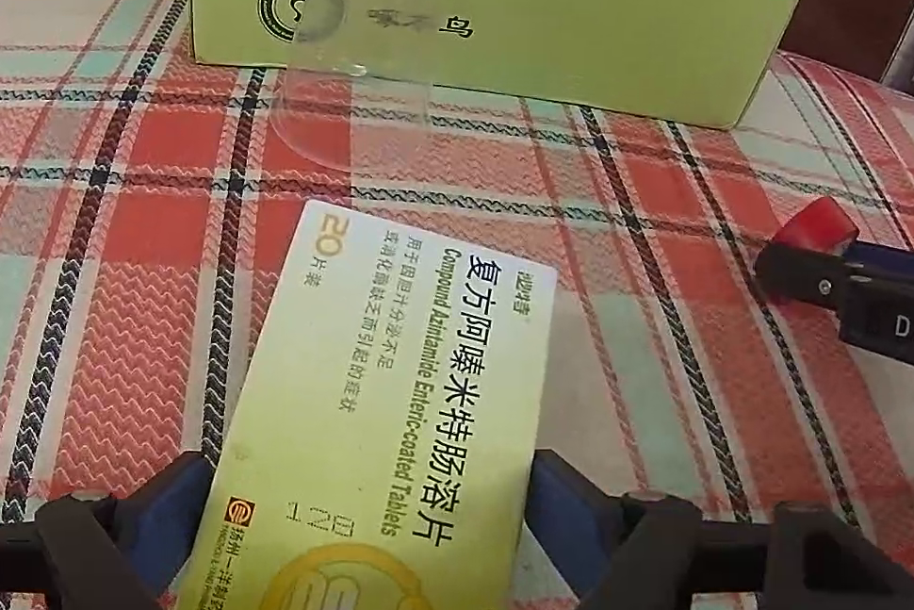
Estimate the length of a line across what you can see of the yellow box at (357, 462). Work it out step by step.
Actual size ≈ 5.9 cm
Endpoints: (229, 426), (522, 510)
Size in pixels = √((522 - 229)² + (510 - 426)²) = 305 px
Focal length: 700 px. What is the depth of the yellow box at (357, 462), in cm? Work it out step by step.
Distance from the camera = focal length × actual size / size in pixels = 700 × 5.9 / 305 = 13.5 cm
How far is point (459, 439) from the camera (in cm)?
13.4
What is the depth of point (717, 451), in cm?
20.0
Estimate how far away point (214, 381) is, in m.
0.19
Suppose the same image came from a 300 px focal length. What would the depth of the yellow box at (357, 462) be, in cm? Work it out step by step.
Distance from the camera = focal length × actual size / size in pixels = 300 × 5.9 / 305 = 5.8 cm
